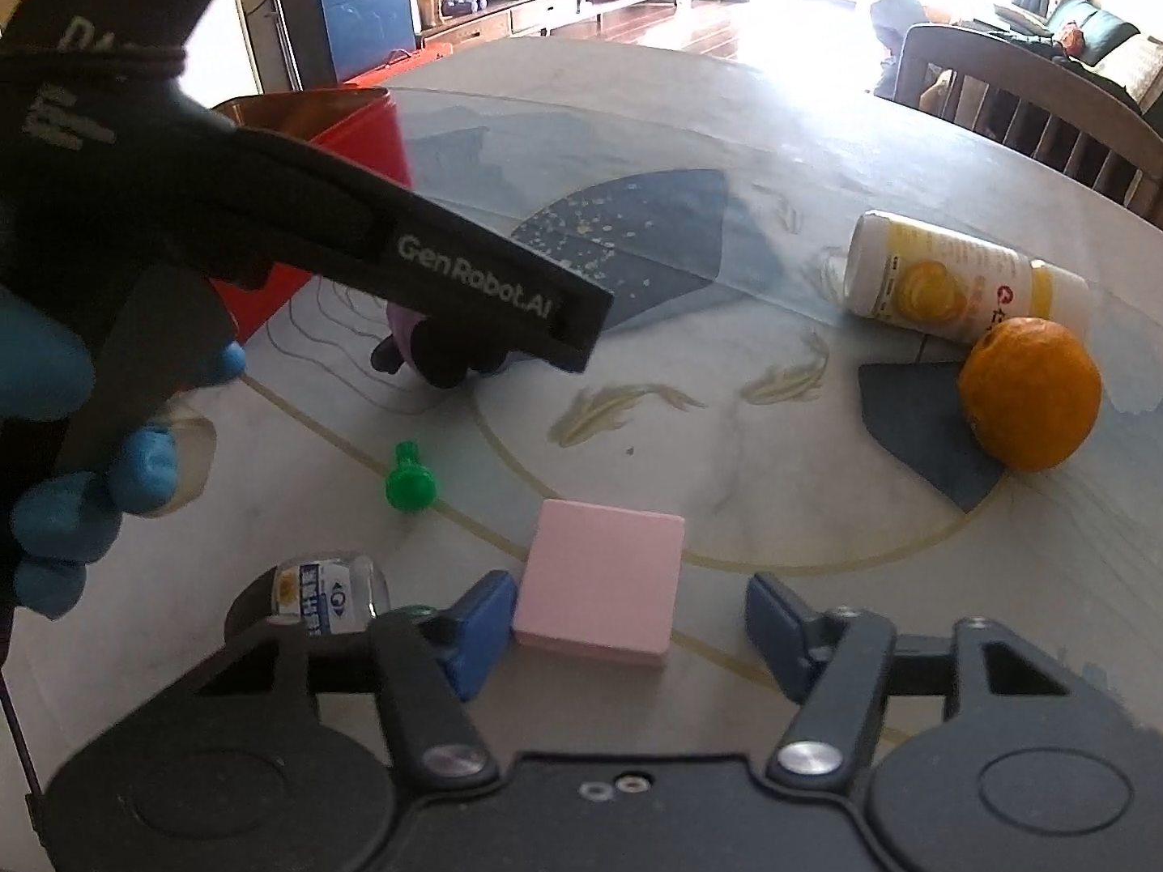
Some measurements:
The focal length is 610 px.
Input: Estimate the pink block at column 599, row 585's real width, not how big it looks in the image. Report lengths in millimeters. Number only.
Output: 40
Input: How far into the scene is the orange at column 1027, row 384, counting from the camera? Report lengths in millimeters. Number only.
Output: 165
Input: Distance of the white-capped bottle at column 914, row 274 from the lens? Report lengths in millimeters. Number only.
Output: 204
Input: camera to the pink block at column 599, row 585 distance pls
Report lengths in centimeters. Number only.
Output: 15.6
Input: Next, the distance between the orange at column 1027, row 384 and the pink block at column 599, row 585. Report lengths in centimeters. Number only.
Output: 14.8
